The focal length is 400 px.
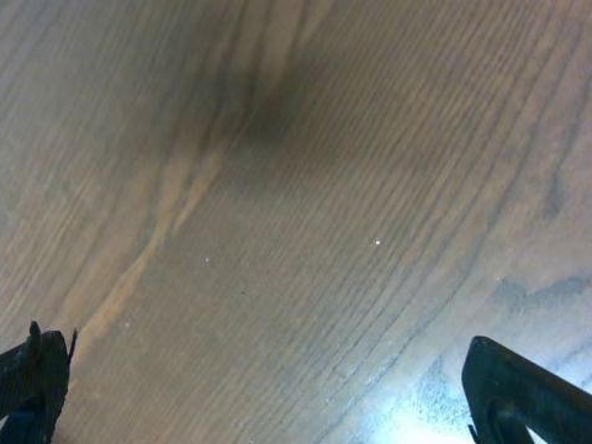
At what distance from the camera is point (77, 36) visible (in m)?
0.301

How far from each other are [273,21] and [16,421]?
0.260 metres

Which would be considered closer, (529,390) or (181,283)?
(529,390)

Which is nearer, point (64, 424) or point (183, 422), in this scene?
point (183, 422)

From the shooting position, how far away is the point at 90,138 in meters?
0.296

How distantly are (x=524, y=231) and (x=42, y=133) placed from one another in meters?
0.348

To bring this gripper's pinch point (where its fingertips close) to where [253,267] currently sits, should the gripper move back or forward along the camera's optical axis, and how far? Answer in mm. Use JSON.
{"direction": "forward", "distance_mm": 170}

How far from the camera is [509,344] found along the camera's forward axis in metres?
0.232

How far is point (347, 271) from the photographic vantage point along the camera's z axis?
0.252m

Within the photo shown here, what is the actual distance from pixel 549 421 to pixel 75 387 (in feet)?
1.053

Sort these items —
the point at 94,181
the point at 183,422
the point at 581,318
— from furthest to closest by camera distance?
the point at 94,181, the point at 183,422, the point at 581,318

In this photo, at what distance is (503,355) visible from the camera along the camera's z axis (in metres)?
0.085

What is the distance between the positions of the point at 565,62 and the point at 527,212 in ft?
0.277

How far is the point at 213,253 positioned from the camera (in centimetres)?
27.1

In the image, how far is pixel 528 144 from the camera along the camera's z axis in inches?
9.12

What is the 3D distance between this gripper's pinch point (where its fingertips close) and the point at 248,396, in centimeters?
18.9

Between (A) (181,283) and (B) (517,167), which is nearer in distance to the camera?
(B) (517,167)

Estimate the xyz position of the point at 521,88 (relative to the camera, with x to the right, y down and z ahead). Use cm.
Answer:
(12.6, -7.5, 23.3)

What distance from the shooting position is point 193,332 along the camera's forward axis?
273mm

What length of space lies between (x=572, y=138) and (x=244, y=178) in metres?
0.189

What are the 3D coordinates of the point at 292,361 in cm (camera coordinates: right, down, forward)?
(-0.2, 9.0, 25.8)

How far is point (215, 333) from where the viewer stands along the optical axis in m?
0.270

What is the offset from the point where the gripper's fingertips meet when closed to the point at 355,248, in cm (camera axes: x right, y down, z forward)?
(4.4, -1.8, 15.6)

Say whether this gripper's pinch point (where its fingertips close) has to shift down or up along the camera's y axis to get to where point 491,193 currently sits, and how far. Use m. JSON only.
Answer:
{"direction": "up", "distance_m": 0.051}

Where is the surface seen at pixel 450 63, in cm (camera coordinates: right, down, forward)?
(9.0, -9.3, 24.1)

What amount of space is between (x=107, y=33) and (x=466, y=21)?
9.89 inches

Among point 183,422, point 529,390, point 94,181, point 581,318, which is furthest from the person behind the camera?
point 94,181
